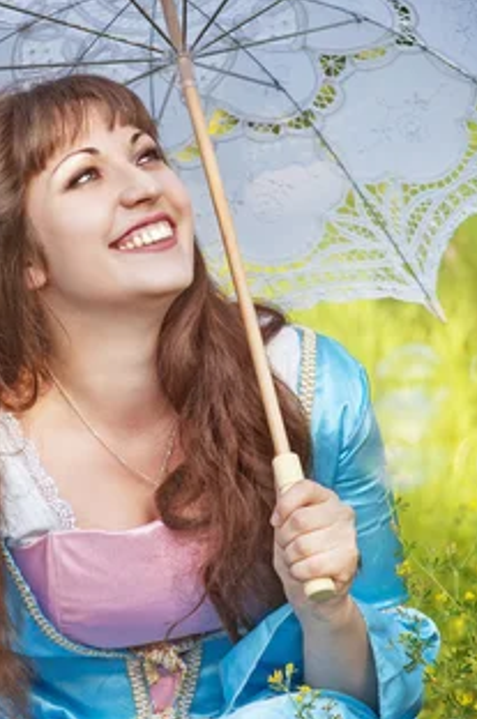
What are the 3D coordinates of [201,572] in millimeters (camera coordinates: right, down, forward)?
(-51, 293, 2474)

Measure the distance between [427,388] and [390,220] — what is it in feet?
6.86

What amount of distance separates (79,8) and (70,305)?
443 mm

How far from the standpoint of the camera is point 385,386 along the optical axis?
477 cm

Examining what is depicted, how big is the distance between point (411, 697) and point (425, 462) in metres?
2.15

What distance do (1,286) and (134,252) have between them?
27cm

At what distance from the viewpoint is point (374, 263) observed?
286cm

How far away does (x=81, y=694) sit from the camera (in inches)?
99.1

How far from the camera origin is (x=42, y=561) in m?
2.47

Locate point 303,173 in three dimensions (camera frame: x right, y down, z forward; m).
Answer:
(0.10, -0.29, 2.84)

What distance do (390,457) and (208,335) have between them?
1.88 meters

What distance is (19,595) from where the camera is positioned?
8.22ft

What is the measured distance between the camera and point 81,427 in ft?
8.48

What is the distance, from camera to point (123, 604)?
2.44 m

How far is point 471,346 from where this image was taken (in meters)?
5.43

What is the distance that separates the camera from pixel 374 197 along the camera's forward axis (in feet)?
9.33

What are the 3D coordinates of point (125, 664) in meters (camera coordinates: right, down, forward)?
(-0.16, 0.43, 2.51)

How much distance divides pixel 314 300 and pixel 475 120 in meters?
0.37
